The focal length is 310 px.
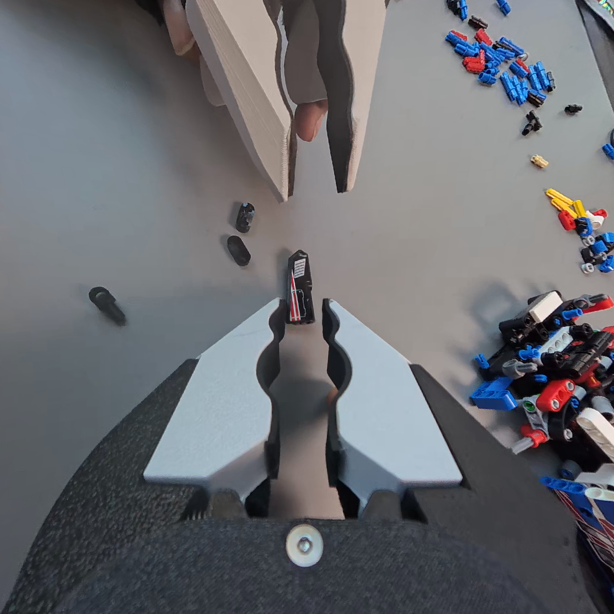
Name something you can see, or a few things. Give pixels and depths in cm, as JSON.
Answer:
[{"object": "part-built car model", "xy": [574, 400], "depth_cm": 16.2}]

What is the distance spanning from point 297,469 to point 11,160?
18.7cm

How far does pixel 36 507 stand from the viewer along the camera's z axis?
0.353 feet

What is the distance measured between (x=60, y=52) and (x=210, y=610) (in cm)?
23.2

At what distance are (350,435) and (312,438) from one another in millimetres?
82

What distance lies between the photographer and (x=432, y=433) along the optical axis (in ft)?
0.23

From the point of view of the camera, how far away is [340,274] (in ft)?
0.57

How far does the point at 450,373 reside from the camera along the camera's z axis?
177 millimetres

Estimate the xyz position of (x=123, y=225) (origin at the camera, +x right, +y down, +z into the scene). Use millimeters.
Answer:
(-85, -37, 147)

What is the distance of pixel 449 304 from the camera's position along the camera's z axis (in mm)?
191

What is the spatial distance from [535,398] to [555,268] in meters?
0.11

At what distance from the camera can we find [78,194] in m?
0.14

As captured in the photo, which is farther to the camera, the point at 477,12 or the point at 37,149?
the point at 477,12

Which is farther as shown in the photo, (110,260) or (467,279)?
(467,279)

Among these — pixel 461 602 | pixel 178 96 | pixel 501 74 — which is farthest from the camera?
pixel 501 74

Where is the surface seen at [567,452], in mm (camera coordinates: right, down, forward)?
(155, 87, 175)

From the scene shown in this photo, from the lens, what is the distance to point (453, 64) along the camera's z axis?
25.6cm

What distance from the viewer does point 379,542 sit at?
0.154 ft
